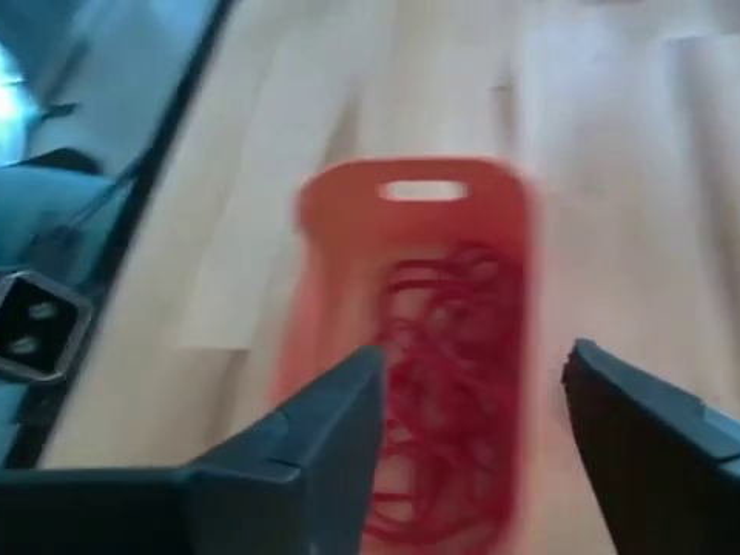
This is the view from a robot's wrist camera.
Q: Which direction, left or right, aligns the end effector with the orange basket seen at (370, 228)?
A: Left, that's it.
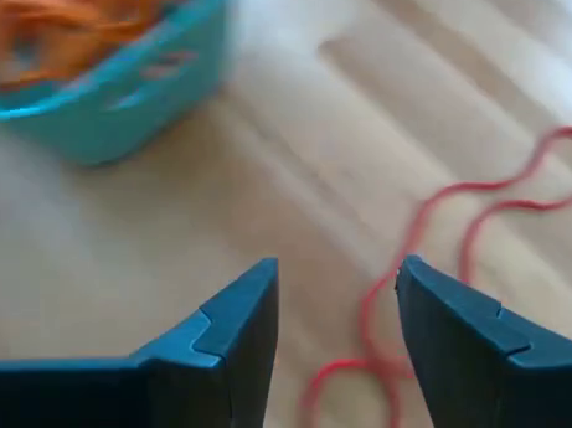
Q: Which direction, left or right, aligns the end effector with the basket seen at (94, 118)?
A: Left, that's it.
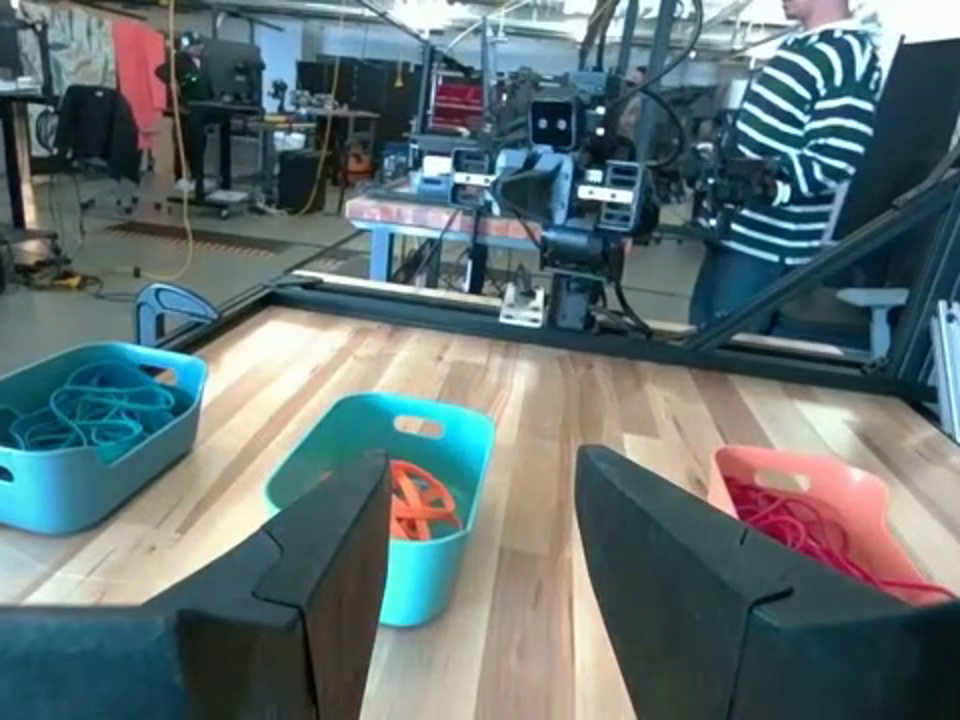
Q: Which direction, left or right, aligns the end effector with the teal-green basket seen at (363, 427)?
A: Left, that's it.
